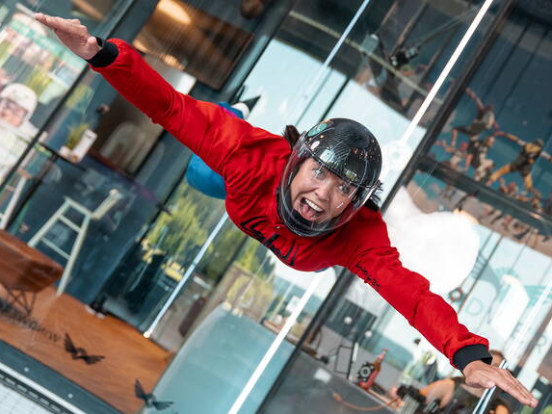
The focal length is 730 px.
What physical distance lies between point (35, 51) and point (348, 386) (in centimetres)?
247

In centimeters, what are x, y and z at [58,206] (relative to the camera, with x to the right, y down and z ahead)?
(-118, 0, 402)

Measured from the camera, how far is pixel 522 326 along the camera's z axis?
3.71 meters

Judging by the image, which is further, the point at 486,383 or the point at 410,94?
the point at 410,94

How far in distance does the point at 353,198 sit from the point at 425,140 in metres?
1.79

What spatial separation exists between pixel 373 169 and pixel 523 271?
188 centimetres

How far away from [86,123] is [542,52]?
2563 mm

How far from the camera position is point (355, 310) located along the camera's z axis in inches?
154

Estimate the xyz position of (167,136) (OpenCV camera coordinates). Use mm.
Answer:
(-594, -387, 4022)

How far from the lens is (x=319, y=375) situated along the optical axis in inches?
152

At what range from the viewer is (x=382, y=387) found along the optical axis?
3.81 m

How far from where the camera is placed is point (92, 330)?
3944 millimetres

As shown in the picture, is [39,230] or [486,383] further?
[39,230]

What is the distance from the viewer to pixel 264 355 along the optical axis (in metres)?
3.85

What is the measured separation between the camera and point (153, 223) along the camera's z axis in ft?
13.0

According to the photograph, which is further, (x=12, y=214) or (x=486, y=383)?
(x=12, y=214)

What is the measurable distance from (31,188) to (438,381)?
2.40 metres

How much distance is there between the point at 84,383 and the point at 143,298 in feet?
1.76

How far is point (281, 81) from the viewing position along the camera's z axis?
156 inches

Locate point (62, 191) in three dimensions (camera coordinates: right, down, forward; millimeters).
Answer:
(-1158, -86, 4018)

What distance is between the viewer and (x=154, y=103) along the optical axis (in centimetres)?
215
